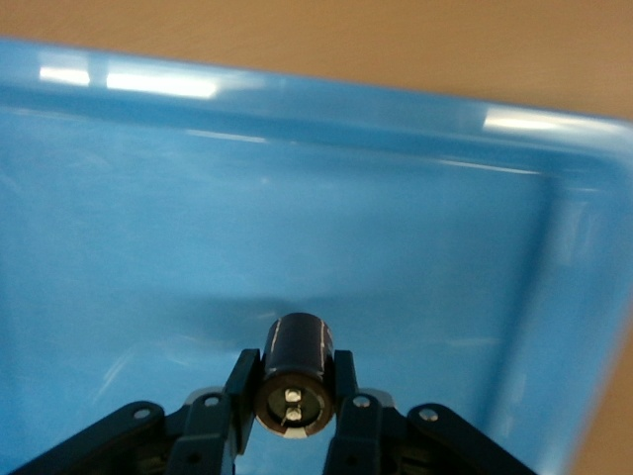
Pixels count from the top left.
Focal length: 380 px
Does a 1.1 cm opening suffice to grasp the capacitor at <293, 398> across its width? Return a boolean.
False
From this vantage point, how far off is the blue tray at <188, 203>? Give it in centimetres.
17.1 cm
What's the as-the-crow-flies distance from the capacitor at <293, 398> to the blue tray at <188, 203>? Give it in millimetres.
95 mm
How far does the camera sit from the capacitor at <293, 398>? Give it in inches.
5.3 in
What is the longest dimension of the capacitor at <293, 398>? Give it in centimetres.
4.9 cm
